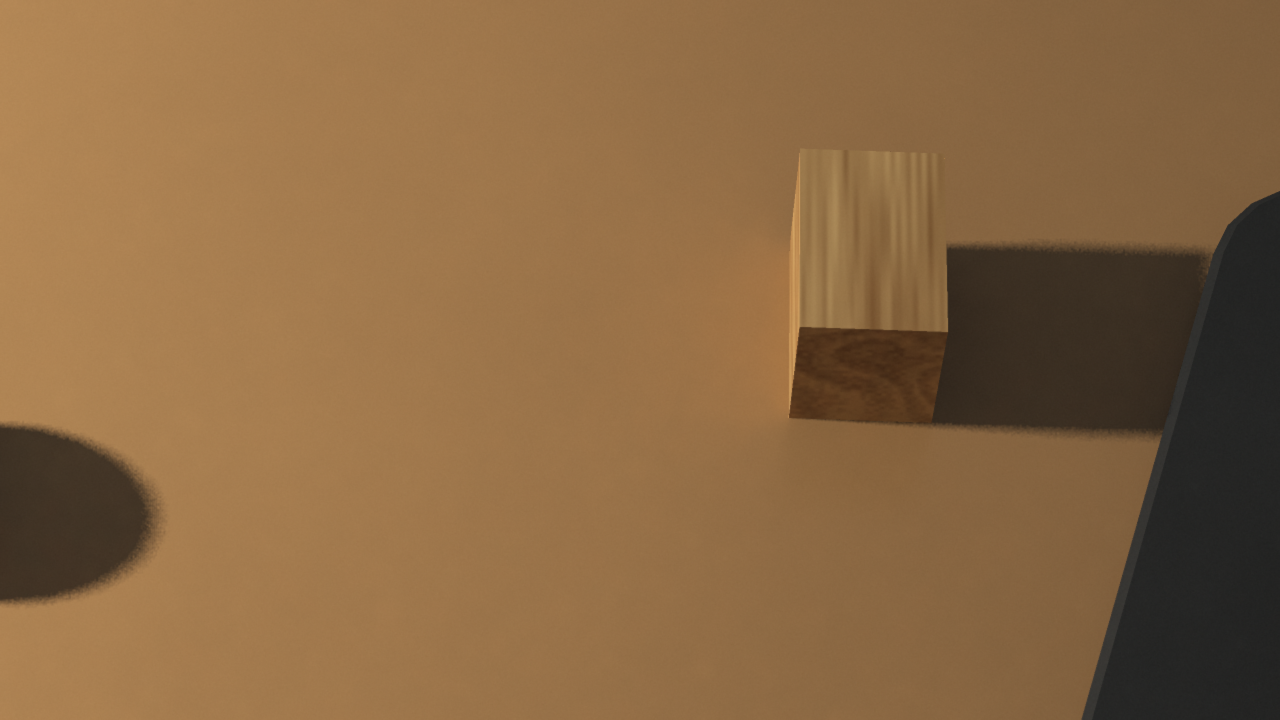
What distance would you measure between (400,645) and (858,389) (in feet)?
0.355

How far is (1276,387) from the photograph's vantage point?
796 millimetres

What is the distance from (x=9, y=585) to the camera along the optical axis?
776 mm

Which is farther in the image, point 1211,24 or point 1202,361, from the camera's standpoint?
point 1211,24

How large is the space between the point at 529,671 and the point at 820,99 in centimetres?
15.4

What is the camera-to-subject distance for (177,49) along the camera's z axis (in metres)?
0.845

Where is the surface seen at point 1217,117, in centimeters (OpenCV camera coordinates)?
(12.7, -5.3, 84.2)

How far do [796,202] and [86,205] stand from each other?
0.504ft

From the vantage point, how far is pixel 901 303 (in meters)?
0.772

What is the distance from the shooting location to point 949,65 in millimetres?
848

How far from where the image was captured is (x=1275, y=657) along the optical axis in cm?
76.4

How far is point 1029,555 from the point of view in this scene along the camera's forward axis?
0.785 meters

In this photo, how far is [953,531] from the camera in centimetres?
78.8

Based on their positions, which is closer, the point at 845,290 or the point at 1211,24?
the point at 845,290

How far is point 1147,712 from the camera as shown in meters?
0.757

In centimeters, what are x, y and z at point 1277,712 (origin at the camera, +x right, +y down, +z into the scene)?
(12.6, 7.0, 75.7)

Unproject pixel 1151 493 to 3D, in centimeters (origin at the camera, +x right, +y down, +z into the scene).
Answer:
(10.5, 2.7, 78.3)

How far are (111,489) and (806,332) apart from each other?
0.482 feet

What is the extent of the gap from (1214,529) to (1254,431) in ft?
0.083
